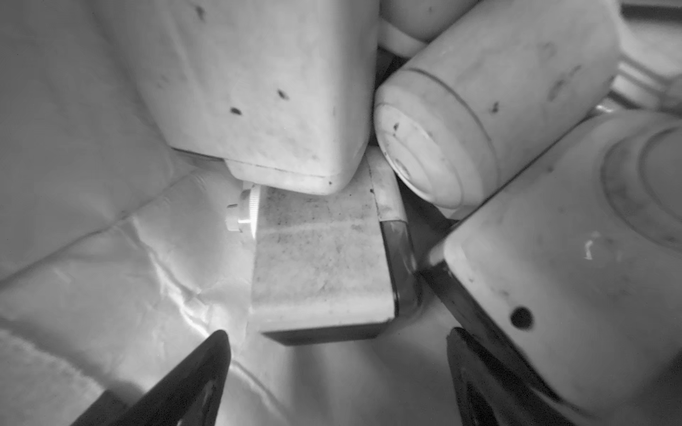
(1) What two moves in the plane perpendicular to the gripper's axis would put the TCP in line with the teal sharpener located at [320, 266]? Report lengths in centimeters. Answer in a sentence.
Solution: Depth aside, aligning with the teal sharpener located at [320, 266] needs a move of 0.6 centimetres to the left and 3.3 centimetres up.
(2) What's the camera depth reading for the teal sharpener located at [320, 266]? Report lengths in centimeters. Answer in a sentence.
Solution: The distance from the camera to the teal sharpener located at [320, 266] comes out to 8.5 centimetres.
